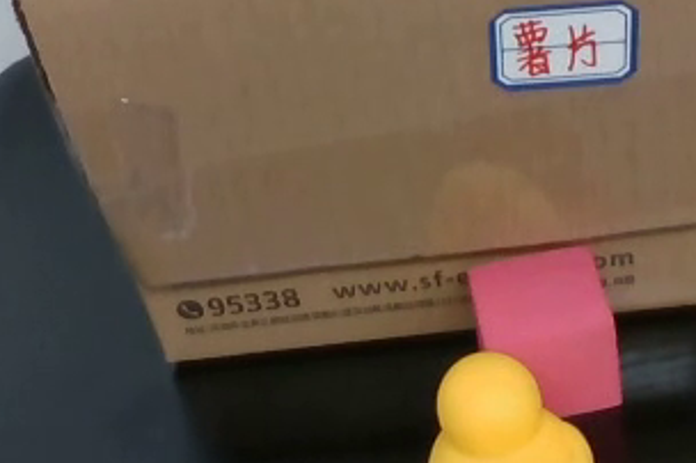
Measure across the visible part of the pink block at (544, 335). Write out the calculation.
Real size ≈ 3.7 cm
Endpoints: (482, 347), (613, 323)
Size in pixels = √((613 - 482)² + (347 - 323)²) = 133 px
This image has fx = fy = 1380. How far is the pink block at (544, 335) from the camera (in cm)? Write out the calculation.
Depth = focal length · real size / size in pixels = 1380 · 3.7 / 133 = 38.4 cm
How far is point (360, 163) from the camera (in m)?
0.391
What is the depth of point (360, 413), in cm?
42.2
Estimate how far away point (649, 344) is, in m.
0.425
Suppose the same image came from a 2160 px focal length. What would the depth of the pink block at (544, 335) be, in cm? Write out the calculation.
Depth = focal length · real size / size in pixels = 2160 · 3.7 / 133 = 60.1 cm
